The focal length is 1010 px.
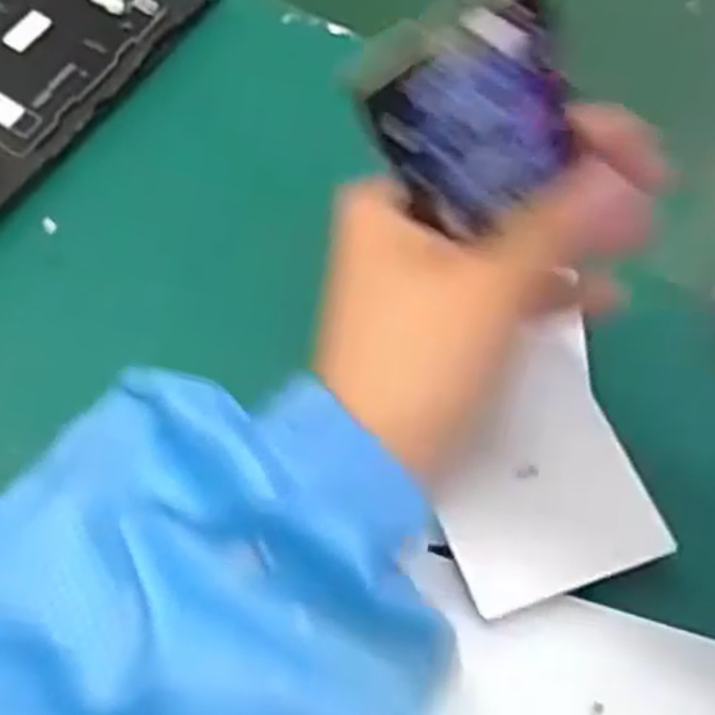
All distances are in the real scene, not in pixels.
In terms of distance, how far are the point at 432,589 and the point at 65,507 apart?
0.397 ft

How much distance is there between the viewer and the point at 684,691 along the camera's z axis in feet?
1.03

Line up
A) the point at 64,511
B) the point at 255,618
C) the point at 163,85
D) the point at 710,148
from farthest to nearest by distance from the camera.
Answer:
the point at 710,148, the point at 163,85, the point at 64,511, the point at 255,618

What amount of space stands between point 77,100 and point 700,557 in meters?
0.31

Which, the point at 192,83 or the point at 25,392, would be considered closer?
the point at 25,392

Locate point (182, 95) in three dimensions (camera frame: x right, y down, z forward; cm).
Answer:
(-7.7, -11.4, 44.1)

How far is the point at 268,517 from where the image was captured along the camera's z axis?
242mm

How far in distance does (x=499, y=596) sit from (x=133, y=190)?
9.02 inches

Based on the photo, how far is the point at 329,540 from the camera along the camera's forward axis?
24.3 cm

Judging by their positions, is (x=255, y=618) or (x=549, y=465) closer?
(x=255, y=618)

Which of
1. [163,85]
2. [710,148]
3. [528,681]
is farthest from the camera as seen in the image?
[710,148]

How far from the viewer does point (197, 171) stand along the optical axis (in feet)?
1.43

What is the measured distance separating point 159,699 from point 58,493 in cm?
7.6

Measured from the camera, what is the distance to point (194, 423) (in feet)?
0.87

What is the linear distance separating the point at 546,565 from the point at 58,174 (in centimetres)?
25.1

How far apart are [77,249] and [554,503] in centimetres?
21.7

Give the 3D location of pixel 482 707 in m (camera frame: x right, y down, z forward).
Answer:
(0.039, 0.110, 0.320)

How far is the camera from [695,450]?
0.38 metres

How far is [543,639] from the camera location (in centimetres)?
32.4

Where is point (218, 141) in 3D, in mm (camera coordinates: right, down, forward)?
(-61, -94, 441)

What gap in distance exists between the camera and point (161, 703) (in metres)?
0.24

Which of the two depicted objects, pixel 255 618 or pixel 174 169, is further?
pixel 174 169

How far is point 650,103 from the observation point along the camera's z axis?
50.7cm
